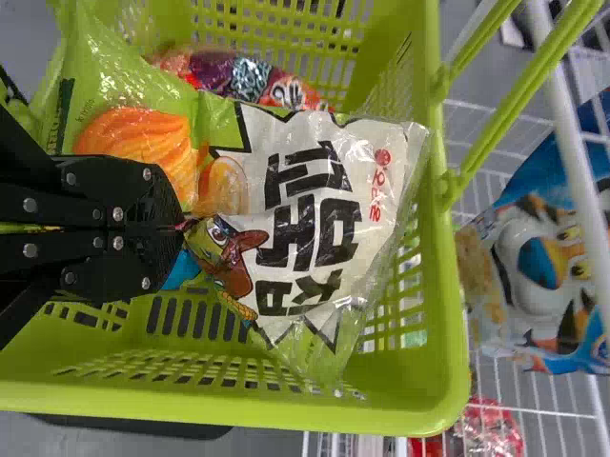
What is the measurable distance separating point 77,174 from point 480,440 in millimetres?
550

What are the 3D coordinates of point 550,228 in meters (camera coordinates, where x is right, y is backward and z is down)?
(0.247, -0.382, 0.002)

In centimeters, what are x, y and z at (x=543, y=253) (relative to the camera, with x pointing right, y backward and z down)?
(24.0, -38.1, 2.8)

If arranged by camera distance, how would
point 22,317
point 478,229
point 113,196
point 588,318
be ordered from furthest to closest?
point 478,229 → point 588,318 → point 113,196 → point 22,317

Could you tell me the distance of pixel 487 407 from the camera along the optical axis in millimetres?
475

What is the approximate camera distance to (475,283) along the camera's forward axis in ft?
1.51

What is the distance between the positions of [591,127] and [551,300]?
17.1 centimetres

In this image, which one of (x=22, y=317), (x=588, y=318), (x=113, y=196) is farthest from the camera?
(x=588, y=318)

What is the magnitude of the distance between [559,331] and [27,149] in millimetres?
429

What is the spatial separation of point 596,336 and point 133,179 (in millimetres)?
395

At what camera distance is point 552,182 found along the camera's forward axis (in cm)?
38.8

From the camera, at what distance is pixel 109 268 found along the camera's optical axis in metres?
0.13

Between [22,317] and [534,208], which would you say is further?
[534,208]

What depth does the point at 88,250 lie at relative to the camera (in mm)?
116

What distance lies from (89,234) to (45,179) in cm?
2.1

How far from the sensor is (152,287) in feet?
0.50

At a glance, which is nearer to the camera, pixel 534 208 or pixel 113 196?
pixel 113 196

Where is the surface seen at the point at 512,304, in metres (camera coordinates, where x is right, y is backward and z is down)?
(0.221, -0.406, 0.085)

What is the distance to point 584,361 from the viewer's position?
34.9 cm

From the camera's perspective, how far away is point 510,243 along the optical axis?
0.41 m

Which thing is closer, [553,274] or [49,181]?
[49,181]

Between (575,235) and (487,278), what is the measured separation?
10.7 centimetres

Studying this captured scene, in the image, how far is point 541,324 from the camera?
0.38 m
